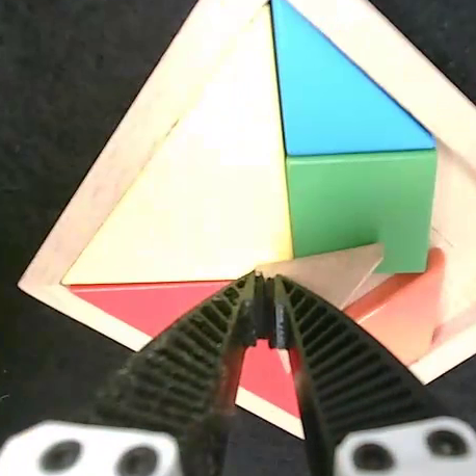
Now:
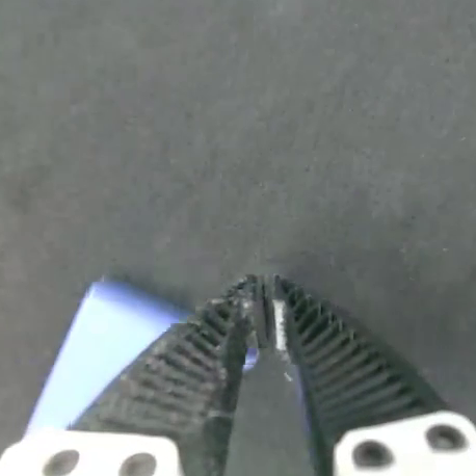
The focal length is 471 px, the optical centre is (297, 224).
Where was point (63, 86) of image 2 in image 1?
out of view
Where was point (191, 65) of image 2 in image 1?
out of view
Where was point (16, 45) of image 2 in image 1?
out of view
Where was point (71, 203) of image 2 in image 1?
out of view
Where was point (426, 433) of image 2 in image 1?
on the gripper
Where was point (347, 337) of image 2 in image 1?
on the gripper
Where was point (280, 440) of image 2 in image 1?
out of view
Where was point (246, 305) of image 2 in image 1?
moved
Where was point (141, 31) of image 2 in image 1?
out of view
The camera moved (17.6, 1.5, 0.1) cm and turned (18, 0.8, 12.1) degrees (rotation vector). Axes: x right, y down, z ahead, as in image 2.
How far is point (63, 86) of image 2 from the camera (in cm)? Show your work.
Same point in image 1: out of view, so can't triangulate
Estimated depth ≈ 11.7 cm
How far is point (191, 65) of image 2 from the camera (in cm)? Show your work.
Same point in image 1: out of view, so can't triangulate
Estimated depth ≈ 11.8 cm
